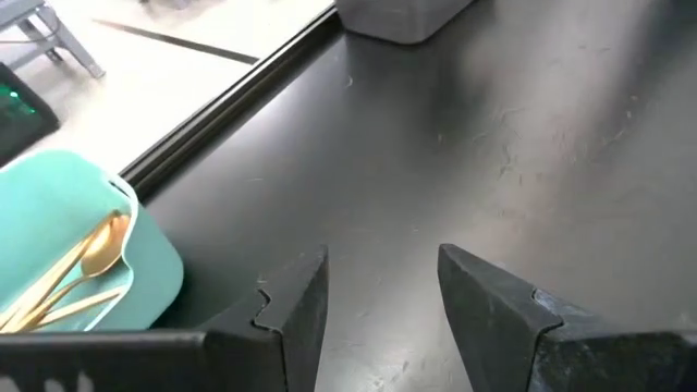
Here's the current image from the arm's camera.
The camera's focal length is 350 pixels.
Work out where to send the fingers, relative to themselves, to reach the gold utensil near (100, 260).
Approximately 205 mm to the left, 82 mm down and 141 mm forward.
